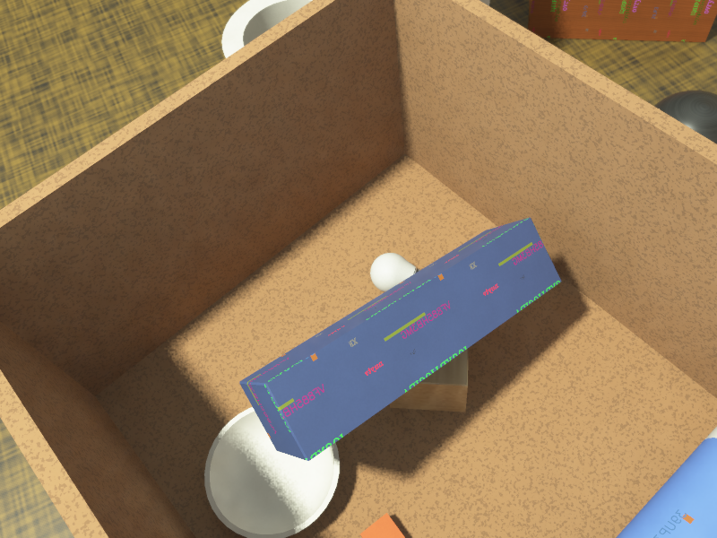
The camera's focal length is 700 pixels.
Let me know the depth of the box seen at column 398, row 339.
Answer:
340 mm
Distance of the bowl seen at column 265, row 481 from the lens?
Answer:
415 mm
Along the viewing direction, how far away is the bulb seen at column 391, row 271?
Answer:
453 mm
